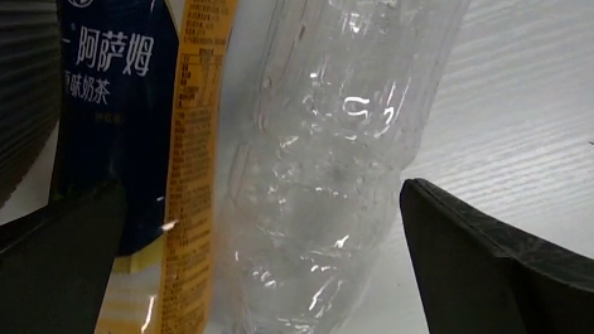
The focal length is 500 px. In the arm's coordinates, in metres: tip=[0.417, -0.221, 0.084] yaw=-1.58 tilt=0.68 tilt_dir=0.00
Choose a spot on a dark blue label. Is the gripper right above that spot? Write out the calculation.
Dark blue label: pixel (144, 64)
Going straight down, the gripper lands at: (266, 148)
Error right in the image ≈ -0.034 m
Error up in the image ≈ 0.037 m
Image right, in the arm's axes = (cos(yaw), sin(yaw)) = (cos(-1.58), sin(-1.58)) = (-0.009, -1.000)
Image up, in the arm's axes = (-sin(yaw), cos(yaw)) = (1.000, -0.009)
Move = error right * image right + error up * image up = -0.034 * (-0.009, -1.000) + 0.037 * (1.000, -0.009) = (0.037, 0.034) m
Goal = tip + move = (0.417, -0.221) + (0.037, 0.034) = (0.454, -0.187) m
Length of the move = sqrt(0.037^2 + 0.034^2) = 0.050 m
Lined up (within 0.02 m)? 0.050 >= 0.02, so no
